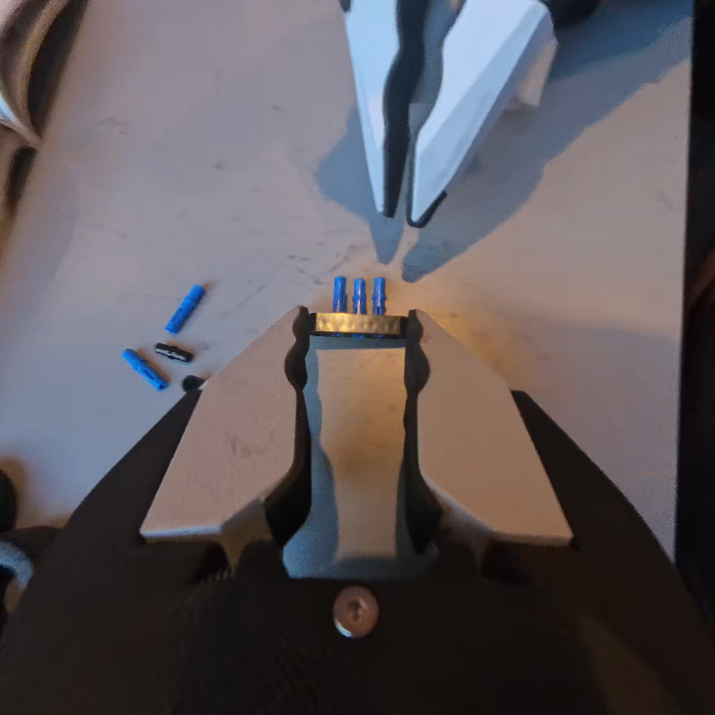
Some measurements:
Query: What is the depth value of point (509,516)?
(A) 44 mm (B) 66 mm
Result: B
Query: Pick the nearer of point (70,25) and point (599,378).
(A) point (70,25) (B) point (599,378)
Result: B
Query: From where the camera is, is point (545,532) the more distant one compared to point (1,591)?
(A) Yes (B) No
Result: B
Query: I want to know how far point (48,39) is from the camera.
(A) 588 mm (B) 358 mm (C) 218 mm
Result: C
Query: What depth does the camera see point (330,352) at?
(A) 44 mm (B) 24 mm (C) 84 mm (D) 157 mm
Result: D
Query: Next, the distance between point (48,39) and point (545,532).
(A) 340 mm (B) 160 mm (C) 75 mm
Result: A
